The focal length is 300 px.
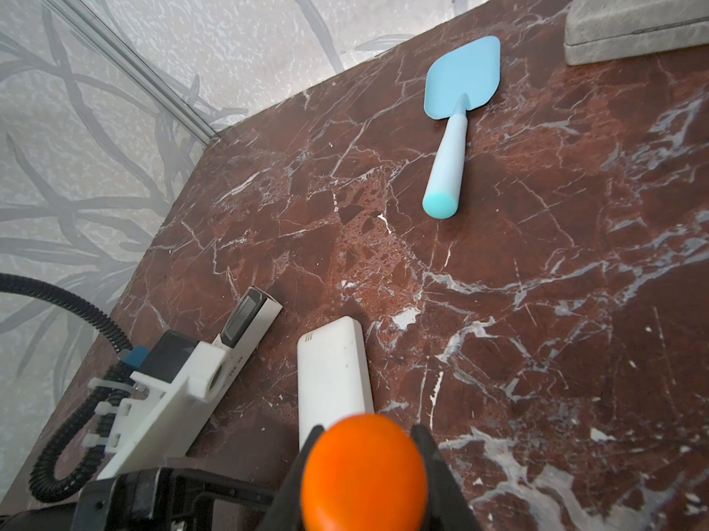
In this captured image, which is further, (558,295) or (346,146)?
(346,146)

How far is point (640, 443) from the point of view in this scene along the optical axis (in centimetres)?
12.7

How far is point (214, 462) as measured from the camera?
0.25 metres

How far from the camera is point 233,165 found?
0.53 m

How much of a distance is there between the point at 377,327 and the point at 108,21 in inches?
28.74

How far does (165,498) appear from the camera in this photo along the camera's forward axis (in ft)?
0.49

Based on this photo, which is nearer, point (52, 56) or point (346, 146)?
point (346, 146)

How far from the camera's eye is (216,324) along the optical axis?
1.124ft

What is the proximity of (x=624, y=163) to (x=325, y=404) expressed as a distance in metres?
0.24

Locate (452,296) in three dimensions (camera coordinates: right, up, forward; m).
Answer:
(0.068, -0.020, 0.206)

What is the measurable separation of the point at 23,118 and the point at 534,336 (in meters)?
0.77

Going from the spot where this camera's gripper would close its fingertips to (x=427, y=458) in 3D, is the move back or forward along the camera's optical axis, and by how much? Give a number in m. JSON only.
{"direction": "back", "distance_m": 0.021}

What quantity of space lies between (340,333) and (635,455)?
0.553 feet

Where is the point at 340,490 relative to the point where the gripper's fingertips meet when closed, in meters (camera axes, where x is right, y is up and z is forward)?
(-0.005, 0.011, -0.036)

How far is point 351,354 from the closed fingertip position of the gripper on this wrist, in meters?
0.12

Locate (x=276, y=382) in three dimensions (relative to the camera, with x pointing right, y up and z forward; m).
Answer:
(-0.066, -0.093, 0.256)

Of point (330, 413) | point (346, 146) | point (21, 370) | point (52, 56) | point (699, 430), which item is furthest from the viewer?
point (52, 56)

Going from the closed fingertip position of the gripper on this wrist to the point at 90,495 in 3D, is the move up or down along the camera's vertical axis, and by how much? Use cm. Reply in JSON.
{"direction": "down", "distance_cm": 4.4}

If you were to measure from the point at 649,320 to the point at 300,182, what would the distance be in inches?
13.67

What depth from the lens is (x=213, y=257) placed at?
0.42m

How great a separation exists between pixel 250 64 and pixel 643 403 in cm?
67.0

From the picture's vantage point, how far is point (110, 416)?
0.613ft

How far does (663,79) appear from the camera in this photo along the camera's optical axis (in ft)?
0.64

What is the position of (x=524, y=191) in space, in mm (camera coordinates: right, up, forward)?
(123, 50, 212)

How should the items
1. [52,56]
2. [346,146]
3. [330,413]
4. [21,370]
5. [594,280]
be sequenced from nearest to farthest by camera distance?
1. [594,280]
2. [330,413]
3. [346,146]
4. [21,370]
5. [52,56]

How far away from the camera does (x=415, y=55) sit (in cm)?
37.8

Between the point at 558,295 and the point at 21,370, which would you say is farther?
the point at 21,370
